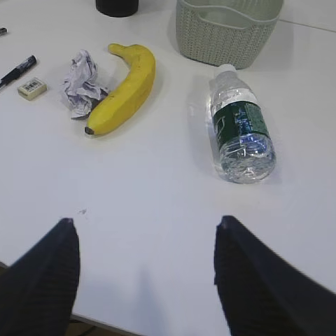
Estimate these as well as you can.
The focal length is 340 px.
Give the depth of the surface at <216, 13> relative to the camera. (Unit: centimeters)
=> 47.5
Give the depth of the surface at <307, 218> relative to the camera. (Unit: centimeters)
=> 40.1
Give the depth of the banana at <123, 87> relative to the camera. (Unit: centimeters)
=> 43.9
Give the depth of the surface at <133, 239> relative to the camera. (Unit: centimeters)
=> 35.8
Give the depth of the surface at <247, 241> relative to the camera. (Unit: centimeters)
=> 9.9
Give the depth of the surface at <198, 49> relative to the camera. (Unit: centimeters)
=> 53.0
